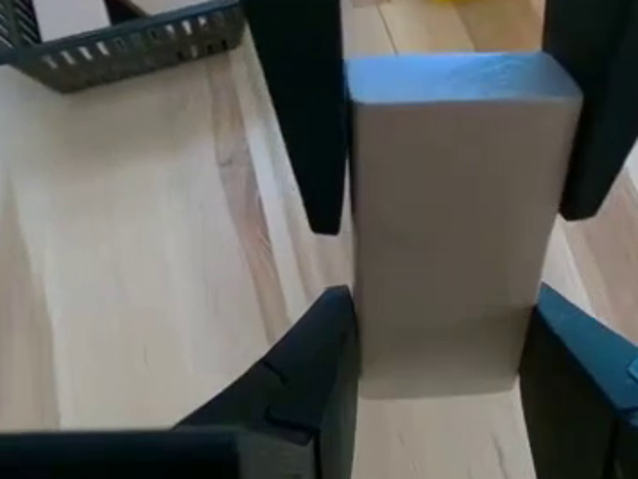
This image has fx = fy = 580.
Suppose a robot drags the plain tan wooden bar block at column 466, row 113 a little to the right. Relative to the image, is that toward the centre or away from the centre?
away from the centre
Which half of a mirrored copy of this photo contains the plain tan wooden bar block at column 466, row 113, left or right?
left
